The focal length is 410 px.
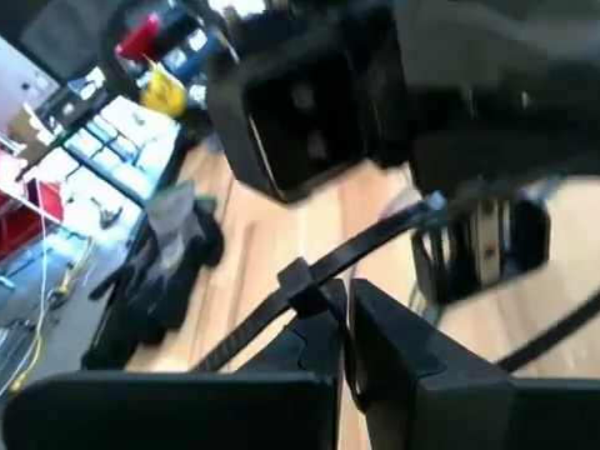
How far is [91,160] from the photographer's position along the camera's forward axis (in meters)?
2.921

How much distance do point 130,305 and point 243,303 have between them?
0.142 meters

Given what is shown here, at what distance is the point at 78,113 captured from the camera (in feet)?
7.172

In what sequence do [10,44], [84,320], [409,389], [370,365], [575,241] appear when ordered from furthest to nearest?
[10,44], [84,320], [575,241], [370,365], [409,389]

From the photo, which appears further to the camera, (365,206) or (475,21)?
(365,206)

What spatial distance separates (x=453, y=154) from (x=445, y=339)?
70 mm

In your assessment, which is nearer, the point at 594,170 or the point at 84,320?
the point at 594,170

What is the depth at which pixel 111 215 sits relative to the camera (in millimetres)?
3505

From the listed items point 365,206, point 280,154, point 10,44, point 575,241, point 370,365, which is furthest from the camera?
point 10,44

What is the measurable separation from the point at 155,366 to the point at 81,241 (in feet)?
12.034

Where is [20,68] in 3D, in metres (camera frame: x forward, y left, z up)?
(3.211, 2.192, 1.230)

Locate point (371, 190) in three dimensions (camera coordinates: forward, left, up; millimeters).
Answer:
(366, -65, 31)

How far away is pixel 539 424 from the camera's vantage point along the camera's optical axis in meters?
0.034

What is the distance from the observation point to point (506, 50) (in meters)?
0.094

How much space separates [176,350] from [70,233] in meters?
3.667

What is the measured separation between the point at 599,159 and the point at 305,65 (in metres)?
0.090

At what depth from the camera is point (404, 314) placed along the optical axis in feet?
0.266

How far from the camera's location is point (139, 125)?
12.002ft

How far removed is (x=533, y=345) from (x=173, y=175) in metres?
0.618

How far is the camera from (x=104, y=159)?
3594mm

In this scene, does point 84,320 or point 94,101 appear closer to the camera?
point 94,101

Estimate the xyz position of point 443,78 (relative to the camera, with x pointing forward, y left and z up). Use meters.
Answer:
(0.110, -0.039, 0.040)

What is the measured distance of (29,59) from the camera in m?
3.157
